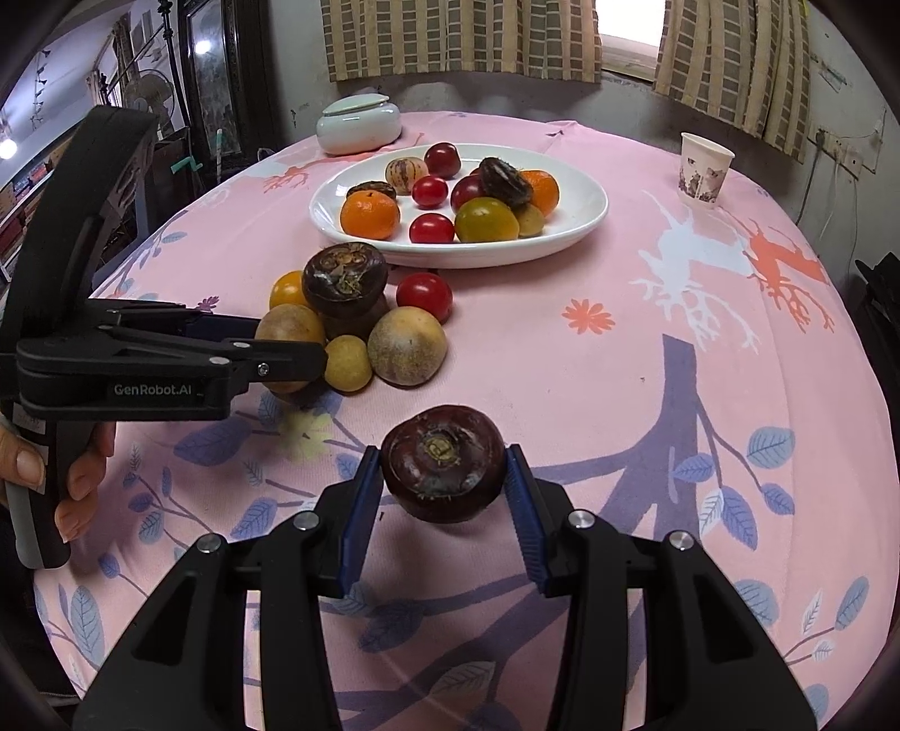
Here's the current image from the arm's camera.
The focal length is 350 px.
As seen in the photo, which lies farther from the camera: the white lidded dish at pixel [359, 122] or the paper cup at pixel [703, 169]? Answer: The white lidded dish.
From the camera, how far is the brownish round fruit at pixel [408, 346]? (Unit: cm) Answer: ~16.1 cm.
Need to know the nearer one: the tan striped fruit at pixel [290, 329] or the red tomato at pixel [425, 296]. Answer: The tan striped fruit.
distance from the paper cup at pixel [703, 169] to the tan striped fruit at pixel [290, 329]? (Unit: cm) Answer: ~44.3 cm.
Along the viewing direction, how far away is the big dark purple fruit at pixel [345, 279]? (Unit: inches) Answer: ~6.2 in.
